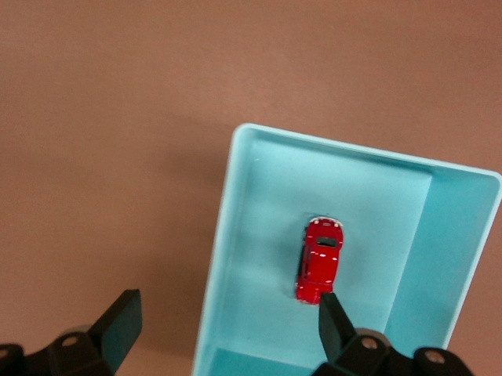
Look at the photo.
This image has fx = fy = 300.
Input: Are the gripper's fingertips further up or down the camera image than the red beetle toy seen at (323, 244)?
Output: down
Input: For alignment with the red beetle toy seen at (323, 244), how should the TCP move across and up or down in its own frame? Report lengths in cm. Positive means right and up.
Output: 9.4, -2.6
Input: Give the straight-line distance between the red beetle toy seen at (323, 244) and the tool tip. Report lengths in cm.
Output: 21.0
